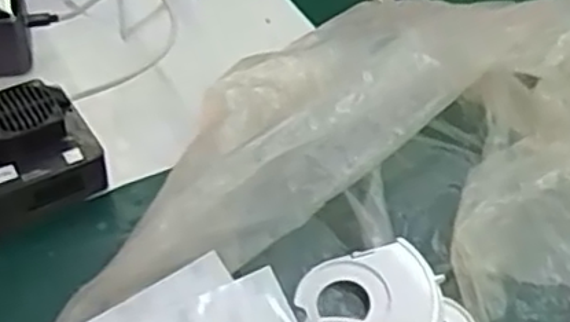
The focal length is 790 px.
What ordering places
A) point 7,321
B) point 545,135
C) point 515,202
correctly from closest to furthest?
point 7,321
point 515,202
point 545,135

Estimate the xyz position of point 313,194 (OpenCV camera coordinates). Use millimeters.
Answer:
(17, 20, 461)

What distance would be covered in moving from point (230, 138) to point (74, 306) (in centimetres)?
12.7

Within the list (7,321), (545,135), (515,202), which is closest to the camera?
(7,321)

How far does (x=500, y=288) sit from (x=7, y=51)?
35.2 cm

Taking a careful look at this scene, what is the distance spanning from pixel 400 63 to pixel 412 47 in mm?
18

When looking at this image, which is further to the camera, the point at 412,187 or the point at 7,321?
the point at 412,187

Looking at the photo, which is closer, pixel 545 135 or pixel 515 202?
pixel 515 202

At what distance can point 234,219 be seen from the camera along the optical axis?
438 millimetres

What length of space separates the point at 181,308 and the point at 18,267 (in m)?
0.099

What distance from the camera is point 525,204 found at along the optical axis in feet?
1.551

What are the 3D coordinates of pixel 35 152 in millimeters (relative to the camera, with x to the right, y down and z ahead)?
(-145, -5, 460)

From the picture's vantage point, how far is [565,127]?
0.513 metres

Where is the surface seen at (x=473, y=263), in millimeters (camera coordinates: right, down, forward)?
(107, 58, 448)

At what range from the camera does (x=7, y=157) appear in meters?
0.455

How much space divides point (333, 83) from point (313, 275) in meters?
0.116

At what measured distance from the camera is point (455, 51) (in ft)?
1.632

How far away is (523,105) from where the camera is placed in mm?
527

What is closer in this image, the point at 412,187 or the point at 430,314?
the point at 430,314

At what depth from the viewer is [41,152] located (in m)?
0.461

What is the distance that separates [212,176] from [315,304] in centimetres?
9.2

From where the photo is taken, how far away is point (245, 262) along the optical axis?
0.438 m

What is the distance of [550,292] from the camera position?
0.455 m
